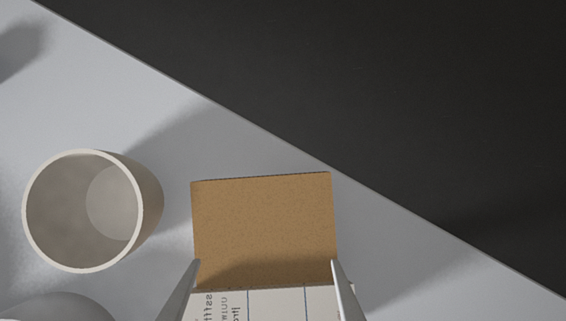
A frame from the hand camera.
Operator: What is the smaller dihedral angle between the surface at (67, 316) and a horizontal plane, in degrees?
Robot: 88 degrees
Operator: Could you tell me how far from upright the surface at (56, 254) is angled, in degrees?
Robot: 1 degree
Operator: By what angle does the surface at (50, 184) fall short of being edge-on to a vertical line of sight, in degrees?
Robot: 4 degrees
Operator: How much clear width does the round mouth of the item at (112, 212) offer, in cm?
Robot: 9.5 cm
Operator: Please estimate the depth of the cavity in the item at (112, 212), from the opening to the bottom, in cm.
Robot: 6.4 cm
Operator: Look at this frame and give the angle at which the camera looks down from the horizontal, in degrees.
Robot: 88 degrees
